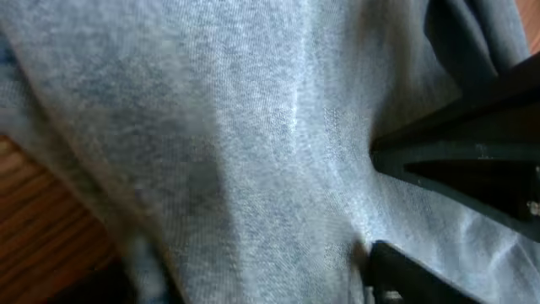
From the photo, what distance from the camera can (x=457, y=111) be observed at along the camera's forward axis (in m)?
0.105

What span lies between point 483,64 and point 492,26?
2.1 cm

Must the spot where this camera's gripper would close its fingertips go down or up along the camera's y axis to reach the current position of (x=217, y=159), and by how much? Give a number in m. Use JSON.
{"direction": "up", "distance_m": 0.032}

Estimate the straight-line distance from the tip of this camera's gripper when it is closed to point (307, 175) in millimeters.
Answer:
30

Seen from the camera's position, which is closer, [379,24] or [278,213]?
[278,213]

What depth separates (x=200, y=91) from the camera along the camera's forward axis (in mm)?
79

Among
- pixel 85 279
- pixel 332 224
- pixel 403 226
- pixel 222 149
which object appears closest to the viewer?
pixel 85 279

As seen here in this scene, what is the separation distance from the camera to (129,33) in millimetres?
68

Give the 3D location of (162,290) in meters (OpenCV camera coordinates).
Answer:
(-0.031, 0.039, 0.078)

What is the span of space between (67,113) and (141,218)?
3.2 cm

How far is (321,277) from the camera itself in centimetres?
10.4

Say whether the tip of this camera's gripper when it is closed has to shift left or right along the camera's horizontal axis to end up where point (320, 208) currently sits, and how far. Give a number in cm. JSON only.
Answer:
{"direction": "right", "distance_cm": 2.0}

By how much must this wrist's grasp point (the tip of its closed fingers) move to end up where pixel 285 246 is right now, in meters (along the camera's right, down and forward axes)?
(0.006, -0.001, 0.000)

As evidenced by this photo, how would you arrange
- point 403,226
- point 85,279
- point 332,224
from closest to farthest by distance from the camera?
point 85,279 < point 332,224 < point 403,226

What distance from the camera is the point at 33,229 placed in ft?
0.254

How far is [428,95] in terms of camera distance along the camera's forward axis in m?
0.151

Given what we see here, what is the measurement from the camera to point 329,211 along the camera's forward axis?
10.8 centimetres

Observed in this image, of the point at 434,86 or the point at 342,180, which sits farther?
the point at 434,86

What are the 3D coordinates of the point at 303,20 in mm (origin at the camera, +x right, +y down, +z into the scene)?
(11, -46, 94)

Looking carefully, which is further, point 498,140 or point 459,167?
point 459,167

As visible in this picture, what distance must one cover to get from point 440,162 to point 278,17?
0.313ft

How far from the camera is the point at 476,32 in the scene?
148mm

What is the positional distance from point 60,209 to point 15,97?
0.033 meters

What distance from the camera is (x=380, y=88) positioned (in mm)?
129

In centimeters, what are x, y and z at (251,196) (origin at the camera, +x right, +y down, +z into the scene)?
(-0.6, 1.4, 8.8)

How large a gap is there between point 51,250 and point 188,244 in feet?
0.134

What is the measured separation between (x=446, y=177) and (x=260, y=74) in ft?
0.309
